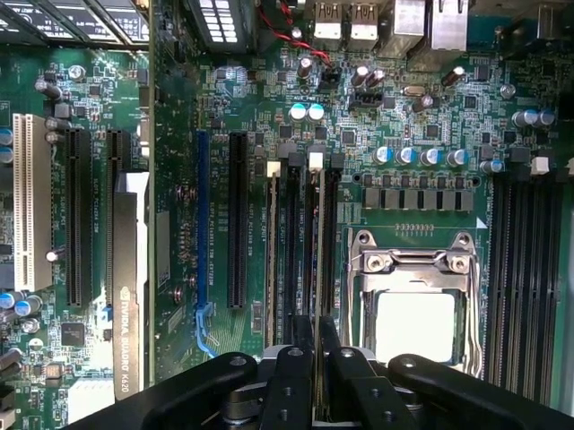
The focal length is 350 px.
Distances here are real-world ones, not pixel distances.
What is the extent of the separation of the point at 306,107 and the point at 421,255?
10.1cm

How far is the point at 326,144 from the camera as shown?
0.616 feet

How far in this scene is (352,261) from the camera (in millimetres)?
189

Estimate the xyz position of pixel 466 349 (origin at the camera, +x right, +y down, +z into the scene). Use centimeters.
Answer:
(10.0, 7.2, 19.3)

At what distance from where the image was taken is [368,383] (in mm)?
88

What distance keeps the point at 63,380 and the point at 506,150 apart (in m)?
0.271

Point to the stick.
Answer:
(317, 241)

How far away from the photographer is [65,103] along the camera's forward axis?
18.0 cm

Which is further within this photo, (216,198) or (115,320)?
(216,198)

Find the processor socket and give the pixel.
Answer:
(413,304)

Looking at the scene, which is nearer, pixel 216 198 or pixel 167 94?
pixel 167 94

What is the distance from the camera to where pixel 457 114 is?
19.1 centimetres

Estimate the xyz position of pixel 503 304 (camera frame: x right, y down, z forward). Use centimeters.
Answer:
(12.2, 4.8, 19.6)

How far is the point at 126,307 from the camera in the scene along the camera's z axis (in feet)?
0.387

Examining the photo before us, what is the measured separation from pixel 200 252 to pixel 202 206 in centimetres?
2.4

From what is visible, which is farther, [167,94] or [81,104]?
[81,104]

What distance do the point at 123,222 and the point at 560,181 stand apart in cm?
20.3

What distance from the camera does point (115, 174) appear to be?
0.176m

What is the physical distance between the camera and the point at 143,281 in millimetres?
118

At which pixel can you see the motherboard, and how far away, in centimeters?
[269, 116], 18.6 centimeters
